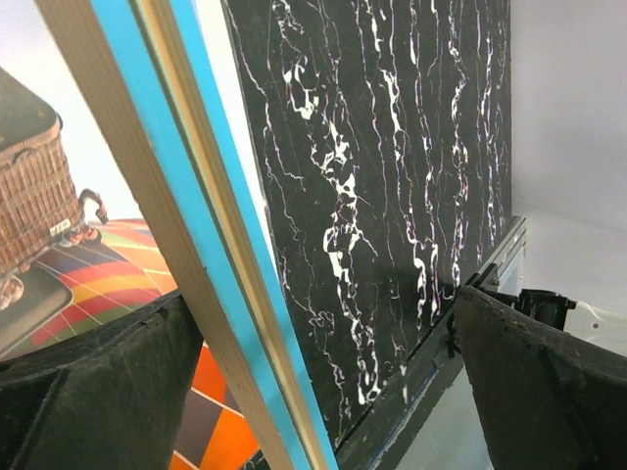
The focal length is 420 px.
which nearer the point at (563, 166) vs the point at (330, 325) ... point at (330, 325)
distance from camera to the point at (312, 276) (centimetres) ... 35.2
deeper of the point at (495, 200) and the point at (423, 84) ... point at (495, 200)
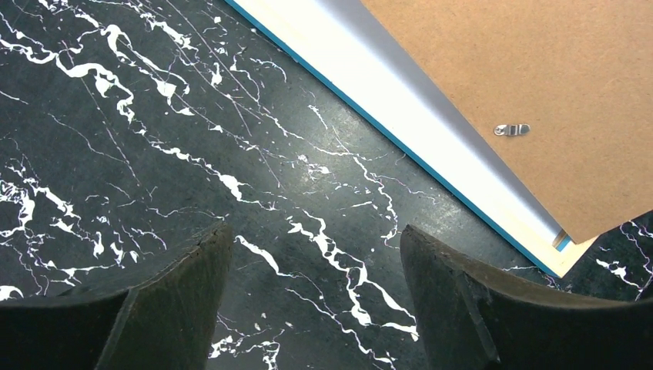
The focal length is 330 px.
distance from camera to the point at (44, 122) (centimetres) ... 31.0
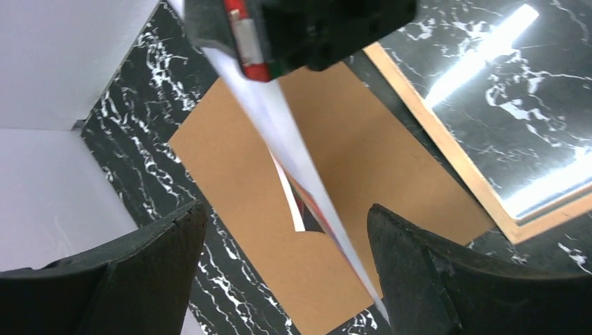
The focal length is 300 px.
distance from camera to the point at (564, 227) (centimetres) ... 31.7
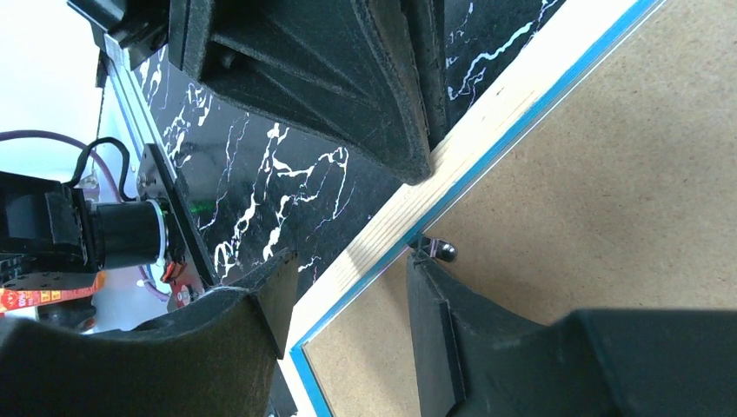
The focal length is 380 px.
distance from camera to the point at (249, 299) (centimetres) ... 9.2
